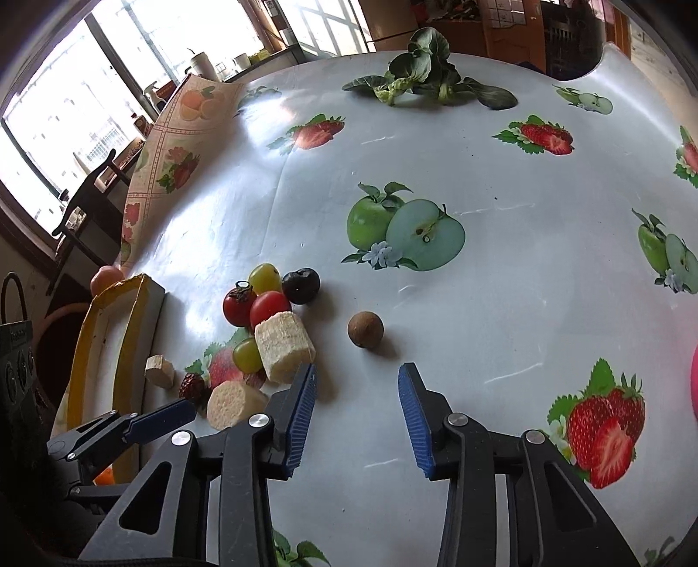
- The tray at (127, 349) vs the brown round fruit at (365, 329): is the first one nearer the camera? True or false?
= False
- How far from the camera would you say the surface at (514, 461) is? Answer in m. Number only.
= 0.062
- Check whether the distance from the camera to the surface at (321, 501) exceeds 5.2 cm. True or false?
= True
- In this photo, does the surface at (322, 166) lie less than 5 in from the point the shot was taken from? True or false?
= False
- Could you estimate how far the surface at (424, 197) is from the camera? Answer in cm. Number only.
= 19.7
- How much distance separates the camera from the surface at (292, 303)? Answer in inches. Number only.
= 7.8
